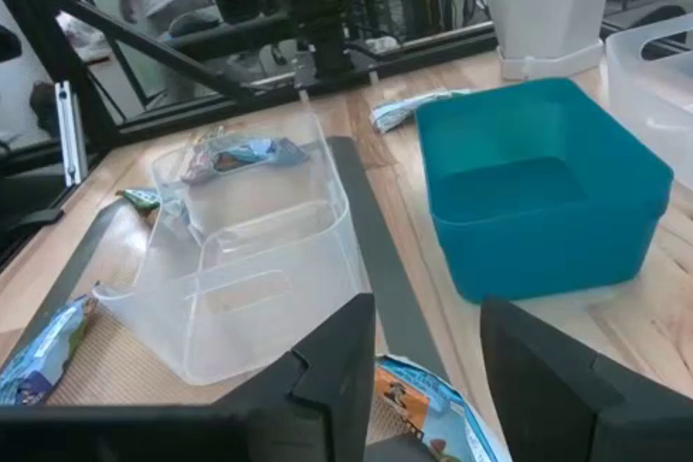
Question: In the camera image, which side of the teal bin at (549, 186) is the gripper on: left or right?
Answer: Left.

Question: Would the fingertips overshoot the level of the teal bin at (549, 186) were the gripper moved 0.62 m forward along its axis?
Answer: Yes.

